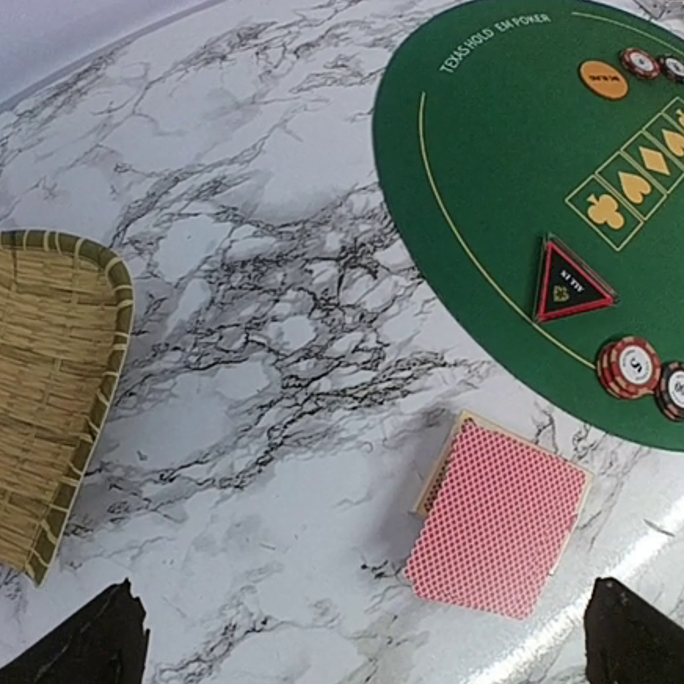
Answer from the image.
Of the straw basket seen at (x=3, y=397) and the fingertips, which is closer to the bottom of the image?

The fingertips.

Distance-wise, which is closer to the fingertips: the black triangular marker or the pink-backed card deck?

The pink-backed card deck.

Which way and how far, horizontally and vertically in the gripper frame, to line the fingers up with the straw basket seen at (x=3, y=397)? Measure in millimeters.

Left by 233 millimeters, down by 66 millimeters.

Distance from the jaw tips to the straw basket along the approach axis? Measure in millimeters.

Roughly 189 millimeters.

